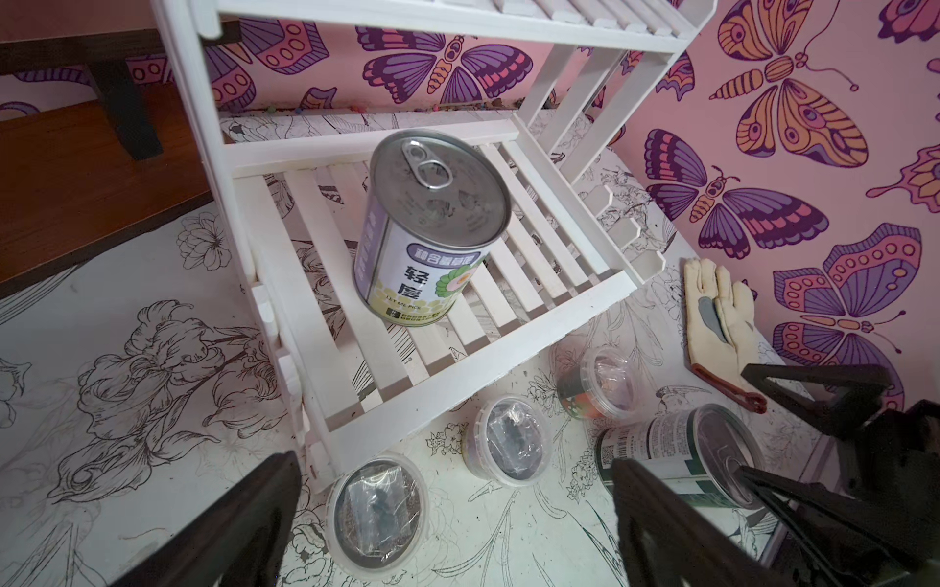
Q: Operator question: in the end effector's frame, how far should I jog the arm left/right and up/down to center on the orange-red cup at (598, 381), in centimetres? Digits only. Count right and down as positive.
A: +14.7, +14.6
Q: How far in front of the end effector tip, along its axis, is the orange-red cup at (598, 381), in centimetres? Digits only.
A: 19.8
